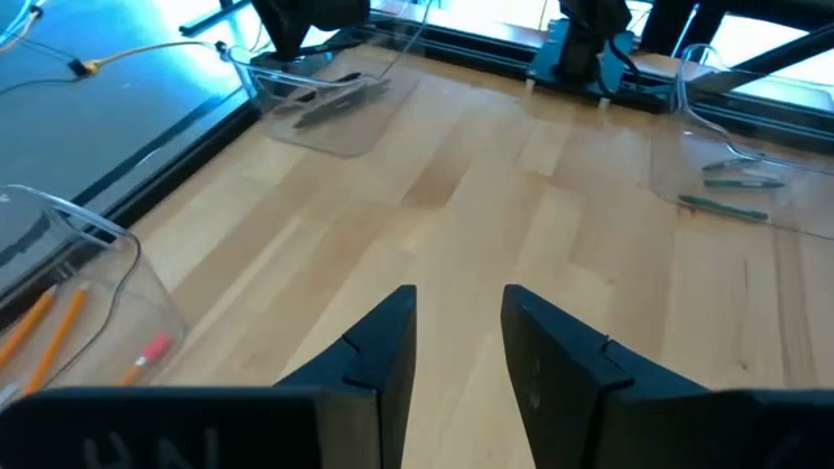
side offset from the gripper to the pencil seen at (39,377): 0.32 meters left
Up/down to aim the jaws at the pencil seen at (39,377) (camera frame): Down
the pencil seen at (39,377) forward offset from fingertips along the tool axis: 0.18 meters
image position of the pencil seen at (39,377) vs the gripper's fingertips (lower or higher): Lower
